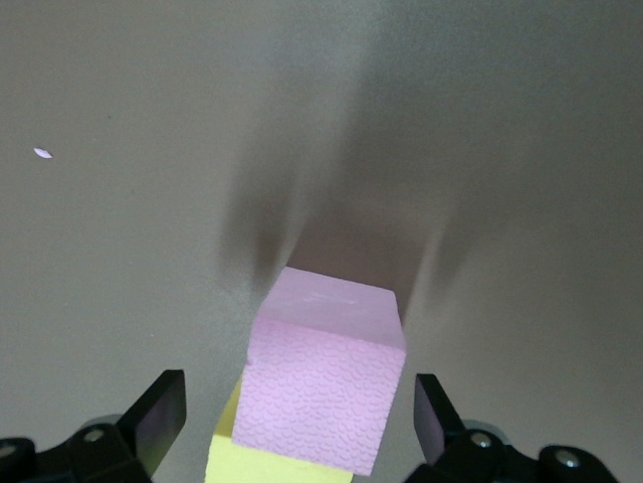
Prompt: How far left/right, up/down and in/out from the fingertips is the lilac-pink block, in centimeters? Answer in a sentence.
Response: Along the gripper's own axes, the lilac-pink block is offset from the fingertips by 1.1 cm right, 2.3 cm up and 1.4 cm back.

